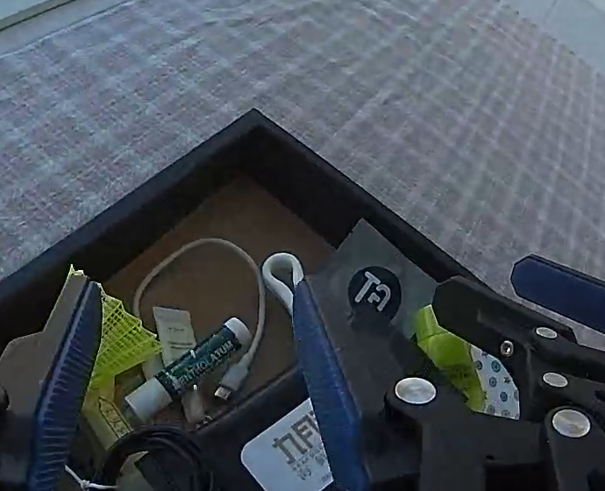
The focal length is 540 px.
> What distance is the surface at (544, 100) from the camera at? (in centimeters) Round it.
~64 cm
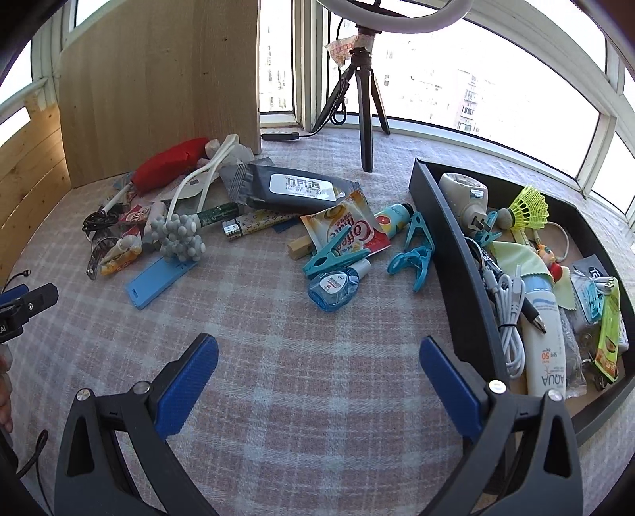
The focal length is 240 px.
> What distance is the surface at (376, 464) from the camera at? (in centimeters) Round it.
~11 cm
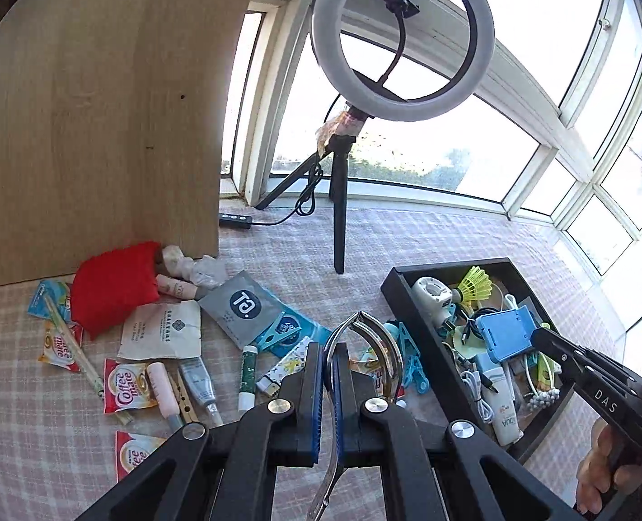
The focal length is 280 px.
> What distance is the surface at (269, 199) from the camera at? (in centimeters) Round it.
~44 cm
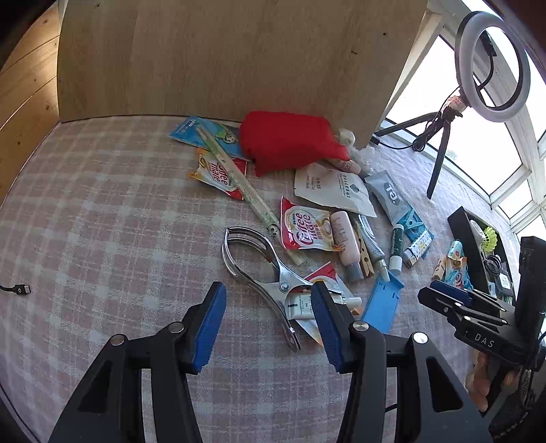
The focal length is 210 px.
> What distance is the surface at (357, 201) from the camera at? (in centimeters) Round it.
~22 cm
